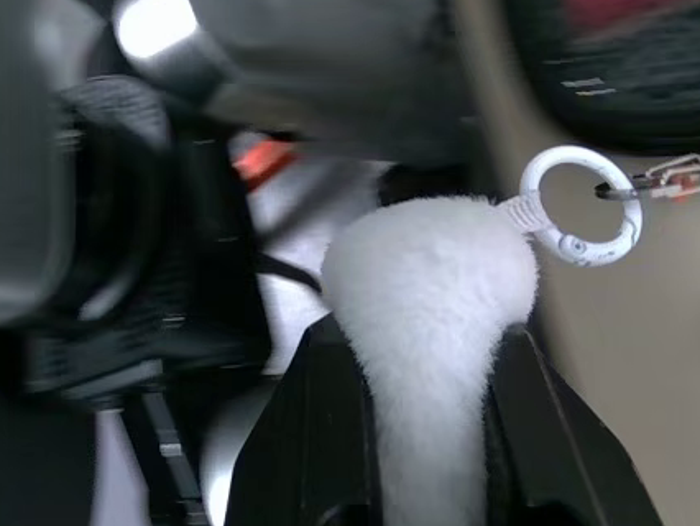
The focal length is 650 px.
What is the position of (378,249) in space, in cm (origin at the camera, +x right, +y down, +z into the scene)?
(0.4, -0.2, 8.1)

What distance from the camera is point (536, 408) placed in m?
0.068

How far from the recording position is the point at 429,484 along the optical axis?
0.067m

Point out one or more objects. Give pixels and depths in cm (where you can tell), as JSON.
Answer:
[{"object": "white fluffy charm", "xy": [434, 285], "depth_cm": 7.5}, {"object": "white ring", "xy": [577, 203]}]

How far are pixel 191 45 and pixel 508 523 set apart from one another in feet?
0.983

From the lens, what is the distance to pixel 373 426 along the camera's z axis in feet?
0.225

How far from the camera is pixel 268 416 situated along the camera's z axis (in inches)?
2.68

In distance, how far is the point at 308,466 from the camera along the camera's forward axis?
0.061m

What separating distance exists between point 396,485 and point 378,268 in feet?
0.082

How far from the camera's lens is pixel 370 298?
0.076 m

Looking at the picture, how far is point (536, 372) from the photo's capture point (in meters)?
0.073

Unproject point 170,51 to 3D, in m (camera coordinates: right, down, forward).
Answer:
(-0.089, -0.104, 0.318)

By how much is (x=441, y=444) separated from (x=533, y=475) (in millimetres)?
11

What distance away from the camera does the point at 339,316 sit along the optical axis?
0.261ft
